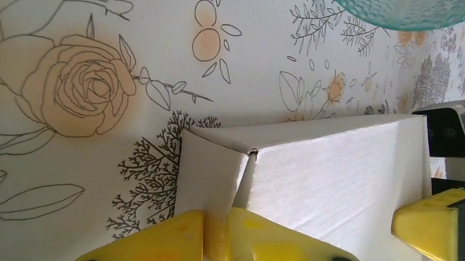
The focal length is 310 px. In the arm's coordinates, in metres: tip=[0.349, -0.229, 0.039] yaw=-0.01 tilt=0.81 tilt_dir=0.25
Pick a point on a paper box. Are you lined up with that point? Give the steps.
Paper box: at (330, 180)
Where the gripper would land if it went straight down: (177, 202)
Error right in the image ≈ 0.063 m
Error up in the image ≈ -0.007 m, after correcting for the viewing angle (in raw pixels, the point is above the landing spot)
Image right, in the arm's axes = (cos(yaw), sin(yaw)) = (cos(-0.01), sin(-0.01)) = (1.000, -0.010)
Image up, in the arm's axes = (-sin(yaw), cos(yaw)) = (0.010, 1.000)
Move = error right × image right + error up × image up = 0.063 × (1.000, -0.010) + (-0.007) × (0.010, 1.000) = (0.063, -0.008) m
New position = tip + move = (0.349, -0.229) + (0.063, -0.008) = (0.412, -0.237) m
Distance to move = √(0.063² + (-0.008)²) = 0.064 m
Lined up (within 0.02 m)? 0.064 ≥ 0.02, so no
